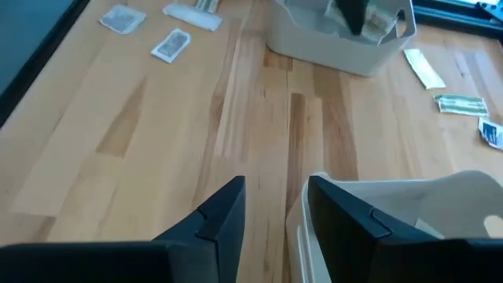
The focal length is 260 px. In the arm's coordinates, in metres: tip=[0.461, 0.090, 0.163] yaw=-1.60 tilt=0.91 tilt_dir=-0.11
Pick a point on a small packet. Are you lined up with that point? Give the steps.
Small packet: at (168, 49)
Where the gripper would land if lowered vertically: (249, 248)
Offset right in the picture ≈ -0.119 m
Offset up in the picture ≈ 0.254 m
Picture right, in the arm's axes = (cos(yaw), sin(yaw)) = (cos(-1.60), sin(-1.60)) = (-0.029, -1.000)
Picture up, in the arm's axes = (-sin(yaw), cos(yaw)) = (1.000, -0.029)
Move = offset right × picture right + offset up × picture up = -0.119 × (-0.029, -1.000) + 0.254 × (1.000, -0.029) = (0.257, 0.112) m
Target = tip + move = (0.461, 0.090) + (0.257, 0.112) = (0.718, 0.202) m
Length of the move = √(0.257² + 0.112²) = 0.280 m
Lined up (within 0.02 m)? 0.280 ≥ 0.02, so no
